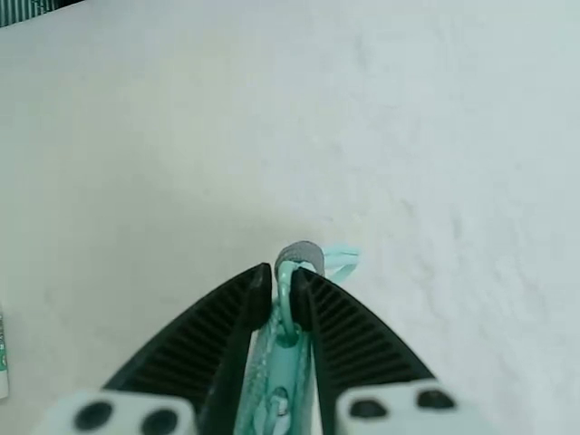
In this image, the depth of the spot at (268, 189) is roughly 303 millimeters.
Given the spot at (566, 364) and the spot at (53, 208), the farther one from the lens is the spot at (53, 208).
The spot at (304, 78) and the spot at (453, 411) differ in depth, and the closer of them is the spot at (453, 411).
The distance from the camera to the spot at (126, 200) is 321 millimeters.
The 3D distance between the spot at (453, 411) and the spot at (566, 364) comes to 247 millimeters.
Measured from the camera, the spot at (62, 314) is 322 millimeters away.
